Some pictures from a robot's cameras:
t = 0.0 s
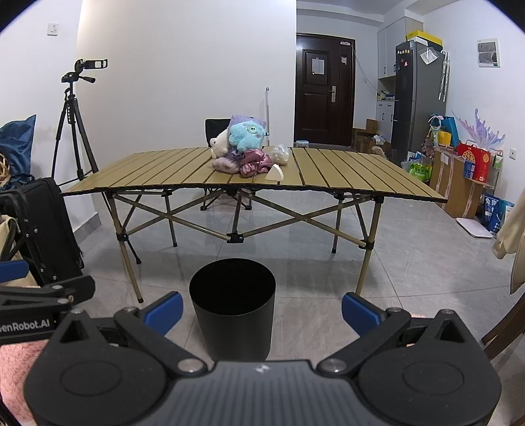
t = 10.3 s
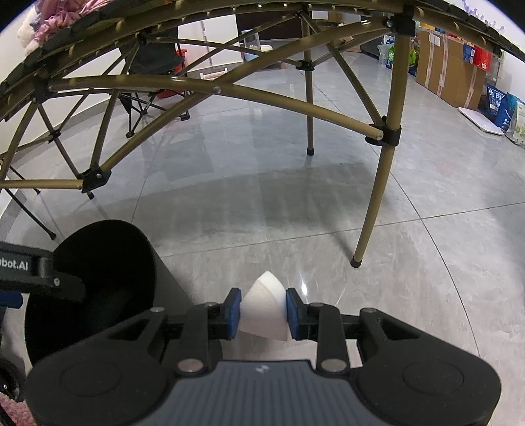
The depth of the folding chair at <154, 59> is 99.7 cm.
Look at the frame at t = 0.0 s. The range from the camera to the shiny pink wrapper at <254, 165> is 60.0 cm.
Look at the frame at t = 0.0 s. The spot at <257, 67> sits 182.2 cm from the camera.
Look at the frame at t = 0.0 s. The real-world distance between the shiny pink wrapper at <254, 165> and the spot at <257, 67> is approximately 181.5 cm.
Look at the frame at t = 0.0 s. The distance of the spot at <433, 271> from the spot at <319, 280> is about 65.9 cm.
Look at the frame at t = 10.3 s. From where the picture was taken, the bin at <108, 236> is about 28.5 cm away.
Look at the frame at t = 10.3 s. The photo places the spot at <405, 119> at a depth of 94.7 cm.
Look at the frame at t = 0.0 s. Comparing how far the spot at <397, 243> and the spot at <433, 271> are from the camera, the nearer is the spot at <433, 271>.
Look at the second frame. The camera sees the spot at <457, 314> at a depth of 40.2 cm.
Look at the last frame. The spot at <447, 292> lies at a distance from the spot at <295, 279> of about 36.9 cm.
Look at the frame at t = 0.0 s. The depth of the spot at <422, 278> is 101.8 cm.
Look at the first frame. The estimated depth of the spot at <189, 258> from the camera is 117.3 cm.
